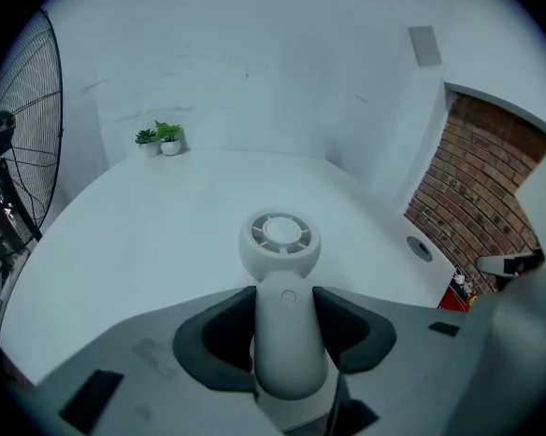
(1) Camera distance of the spot at pixel (303, 129)?
Solution: 463 millimeters
(2) depth of the spot at pixel (366, 262)
Solution: 149 millimeters
(3) how far away is the spot at pixel (396, 297) from the camera in this shot
Solution: 111 millimeters
(4) Depth comparison between the spot at pixel (184, 203) and the spot at pixel (223, 106): which is farther?
Solution: The spot at pixel (223, 106)
(5) I want the one farther from the camera, the spot at pixel (317, 273) or the spot at pixel (293, 148).
Solution: The spot at pixel (293, 148)
(6) How far does the spot at pixel (396, 297) sit from the spot at pixel (317, 273)?
Solution: 100 millimeters
